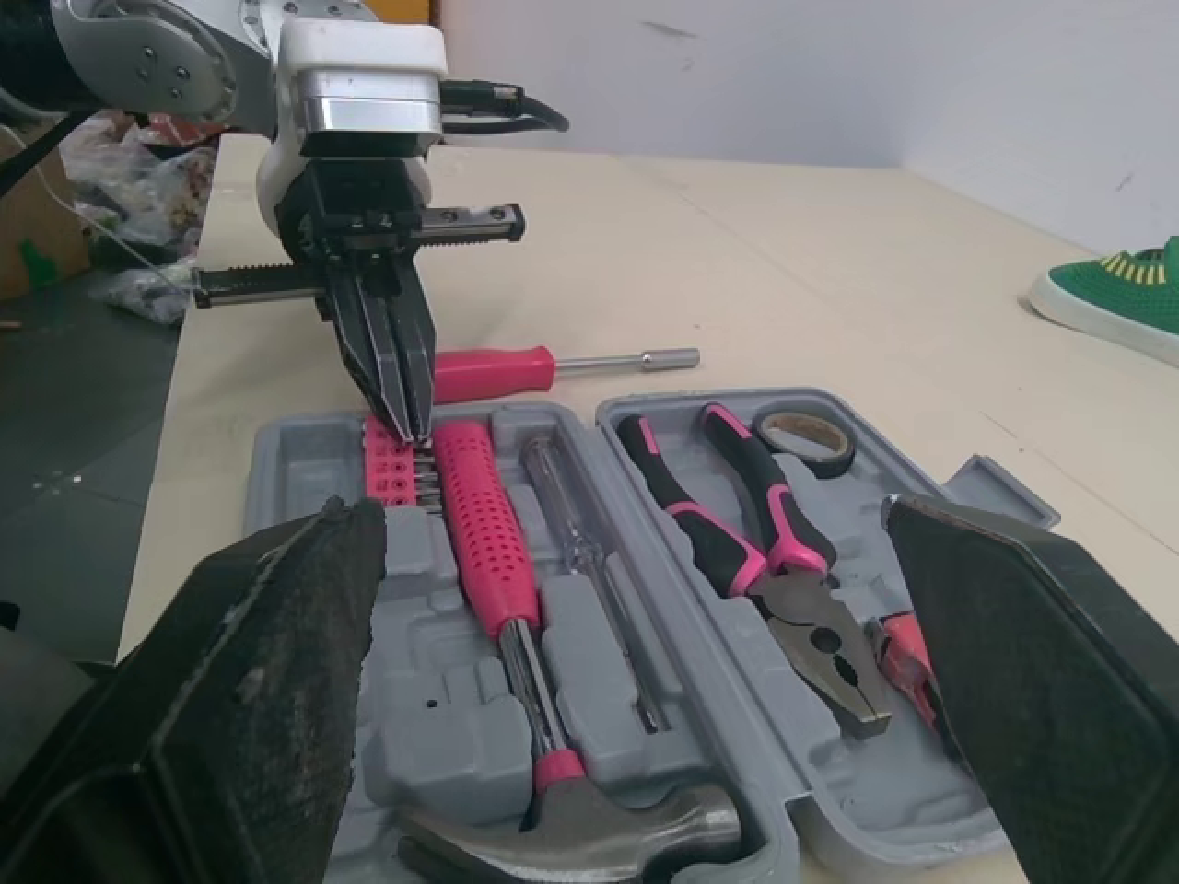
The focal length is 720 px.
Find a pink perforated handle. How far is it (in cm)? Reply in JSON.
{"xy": [481, 516], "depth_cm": 23.5}
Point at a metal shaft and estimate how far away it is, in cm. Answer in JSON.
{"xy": [583, 553], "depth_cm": 23.8}
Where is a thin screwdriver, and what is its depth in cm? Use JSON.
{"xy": [468, 376], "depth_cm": 31.9}
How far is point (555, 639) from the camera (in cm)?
20.2
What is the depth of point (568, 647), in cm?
20.0
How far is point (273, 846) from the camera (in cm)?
6.2
